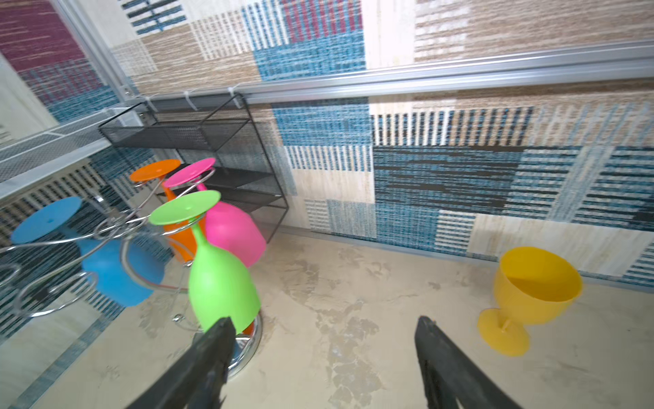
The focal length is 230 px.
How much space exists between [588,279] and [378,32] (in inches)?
22.81

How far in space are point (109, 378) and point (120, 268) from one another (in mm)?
309

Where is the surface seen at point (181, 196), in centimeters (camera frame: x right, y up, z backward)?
(-18.6, 0.7, -30.1)

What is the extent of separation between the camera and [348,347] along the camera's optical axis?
43.3 cm

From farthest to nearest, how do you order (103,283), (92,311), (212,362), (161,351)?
(92,311) > (161,351) > (103,283) > (212,362)

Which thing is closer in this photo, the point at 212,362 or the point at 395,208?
the point at 212,362

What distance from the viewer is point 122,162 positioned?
63.2cm

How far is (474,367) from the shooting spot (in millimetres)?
68

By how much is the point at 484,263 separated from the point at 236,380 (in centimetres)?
55.6

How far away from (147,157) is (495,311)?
941 mm

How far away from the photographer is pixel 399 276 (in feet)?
1.71

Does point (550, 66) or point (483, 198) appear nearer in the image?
point (550, 66)

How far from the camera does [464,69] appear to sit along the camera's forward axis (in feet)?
0.97

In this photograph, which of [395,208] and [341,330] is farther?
[395,208]

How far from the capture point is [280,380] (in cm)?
41.5

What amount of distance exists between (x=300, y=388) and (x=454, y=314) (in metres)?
0.31

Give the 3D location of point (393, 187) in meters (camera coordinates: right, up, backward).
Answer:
(0.156, 0.030, -0.516)

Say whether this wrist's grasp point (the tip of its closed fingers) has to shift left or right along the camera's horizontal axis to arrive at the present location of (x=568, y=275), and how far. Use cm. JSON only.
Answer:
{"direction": "right", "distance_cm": 32.1}

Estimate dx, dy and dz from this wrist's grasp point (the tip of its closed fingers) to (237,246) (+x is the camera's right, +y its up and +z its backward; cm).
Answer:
(-13.9, -1.7, -28.1)

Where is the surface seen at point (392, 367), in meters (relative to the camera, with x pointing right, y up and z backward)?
(0.119, -0.269, -0.398)

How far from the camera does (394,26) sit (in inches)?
13.27

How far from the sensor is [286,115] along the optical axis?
1.648 feet

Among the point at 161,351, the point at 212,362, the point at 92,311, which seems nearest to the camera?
the point at 212,362

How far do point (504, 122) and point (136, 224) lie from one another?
55.5 centimetres

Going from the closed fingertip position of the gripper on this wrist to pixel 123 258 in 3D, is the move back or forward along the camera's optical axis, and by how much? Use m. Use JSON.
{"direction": "forward", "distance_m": 0.219}

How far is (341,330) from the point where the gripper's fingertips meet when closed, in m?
0.41

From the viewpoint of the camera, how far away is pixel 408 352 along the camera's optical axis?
1.343ft
